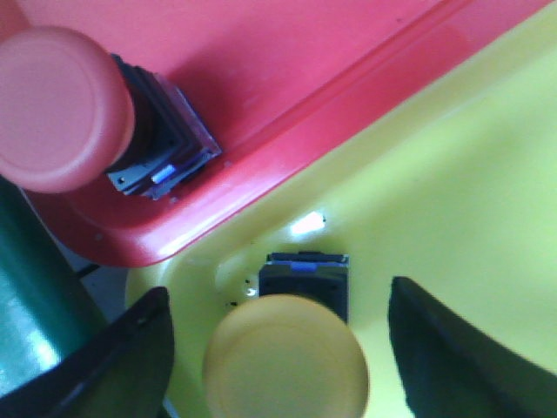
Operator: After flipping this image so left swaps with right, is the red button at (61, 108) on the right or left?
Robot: Right.
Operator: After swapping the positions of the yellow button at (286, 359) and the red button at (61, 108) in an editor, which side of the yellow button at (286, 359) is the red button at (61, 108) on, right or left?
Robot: Right.
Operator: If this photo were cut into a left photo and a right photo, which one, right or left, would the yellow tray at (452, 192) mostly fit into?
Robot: Right.
